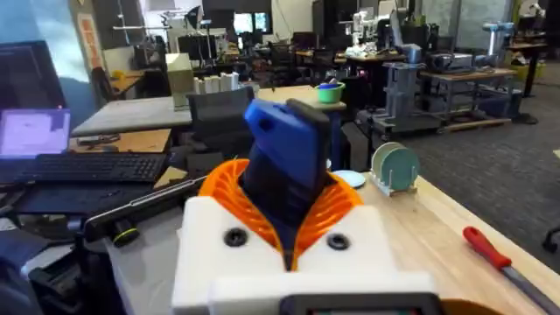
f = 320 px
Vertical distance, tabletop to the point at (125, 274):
11.3 in.
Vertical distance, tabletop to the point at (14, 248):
9.5 in.
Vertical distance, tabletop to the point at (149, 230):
12.0 in.
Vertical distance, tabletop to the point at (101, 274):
10.6 in.
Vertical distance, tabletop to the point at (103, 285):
10.1 in.
